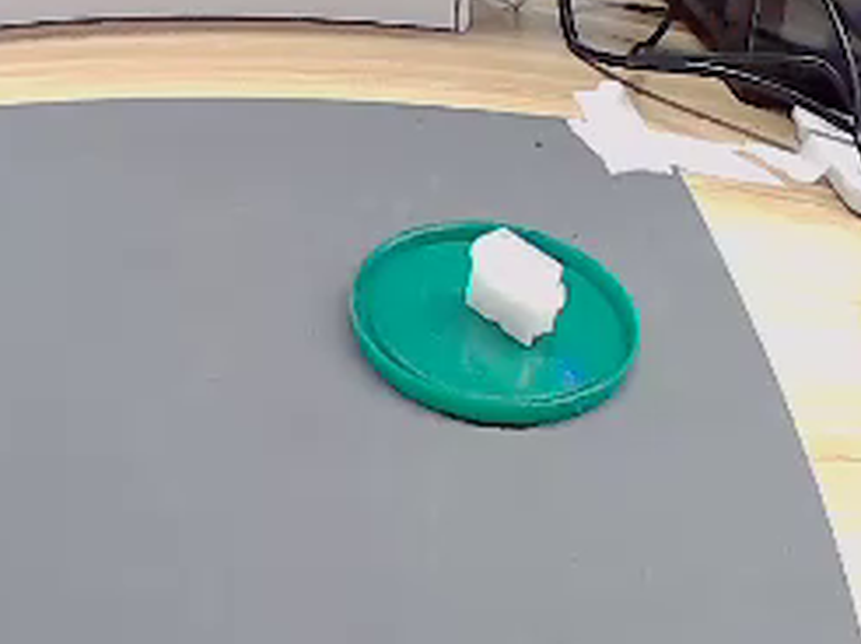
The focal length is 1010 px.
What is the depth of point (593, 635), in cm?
21.5
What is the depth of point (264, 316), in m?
0.292
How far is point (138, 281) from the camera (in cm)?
30.4
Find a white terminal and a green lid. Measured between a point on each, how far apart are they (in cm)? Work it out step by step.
White terminal: pixel (512, 285), depth ≈ 27.5 cm
Green lid: pixel (432, 344), depth ≈ 28.0 cm
Gap in the image plane ≈ 2.8 cm
Depth gap = 28.0 - 27.5 = 0.5 cm
Total distance = sqrt(gap in the image plane^2 + depth gap^2) = sqrt(2.8^2 + 0.5^2) = 2.8 cm
